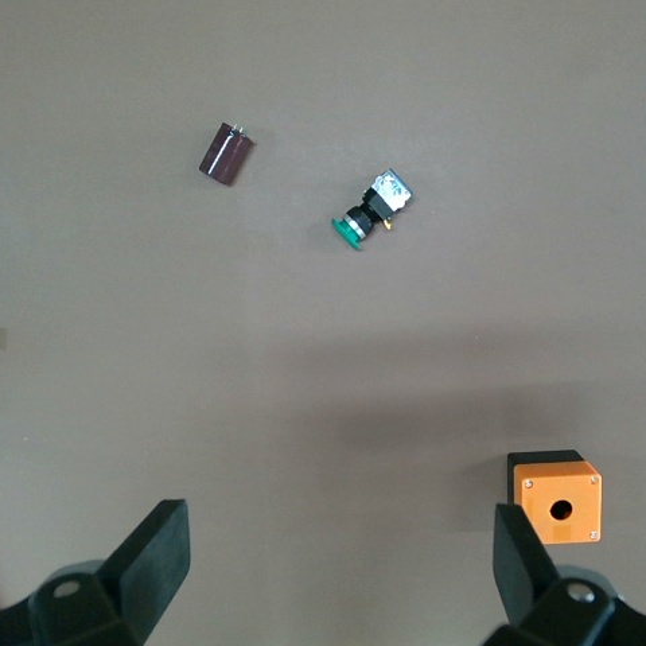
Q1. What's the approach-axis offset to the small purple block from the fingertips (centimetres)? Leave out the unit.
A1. 35.7

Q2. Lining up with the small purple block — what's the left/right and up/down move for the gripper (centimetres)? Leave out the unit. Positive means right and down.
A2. (-13.0, -18.8)

